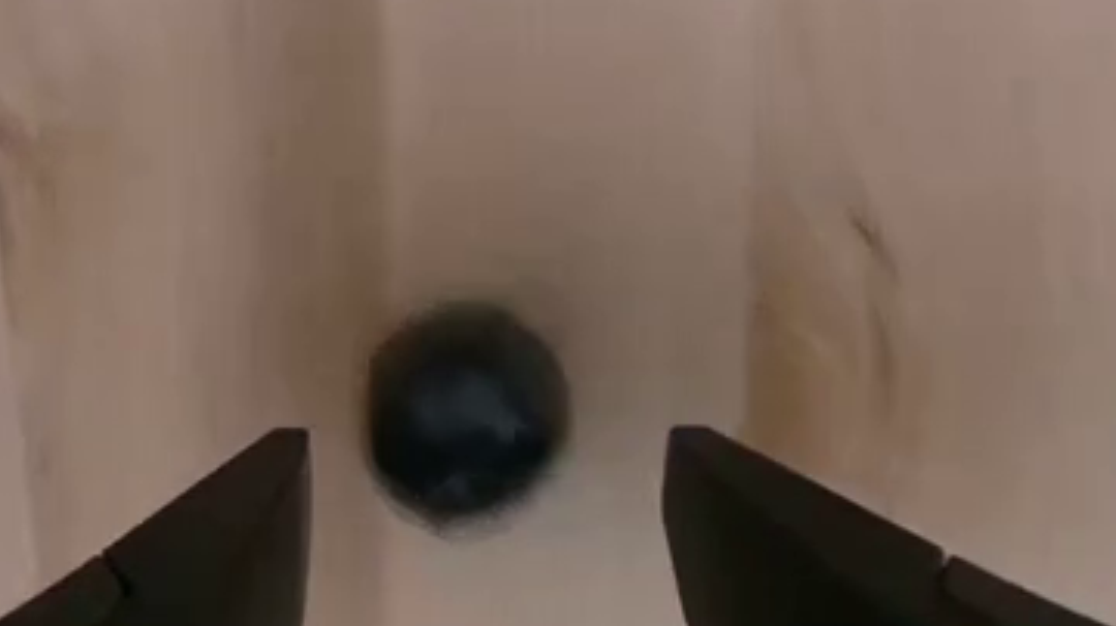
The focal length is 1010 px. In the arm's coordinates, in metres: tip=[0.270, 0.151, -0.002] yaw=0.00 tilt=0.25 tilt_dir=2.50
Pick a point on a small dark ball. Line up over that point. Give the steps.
Small dark ball: pixel (469, 413)
Where the gripper would land: (508, 469)
Error right in the image ≈ -0.004 m
Error up in the image ≈ 0.008 m
Image right, in the arm's axes = (cos(yaw), sin(yaw)) = (cos(0.00), sin(0.00)) = (1.000, 0.000)
Image up, in the arm's axes = (-sin(yaw), cos(yaw)) = (0.000, 1.000)
Move = error right × image right + error up × image up = -0.004 × (1.000, 0.000) + 0.008 × (0.000, 1.000) = (-0.004, 0.008) m
Goal = tip + move = (0.270, 0.151) + (-0.004, 0.008) = (0.266, 0.159) m
Distance to move = √((-0.004)² + 0.008²) = 0.009 m
Lined up before the move (within 0.02 m)? 0.009 < 0.02, so yes
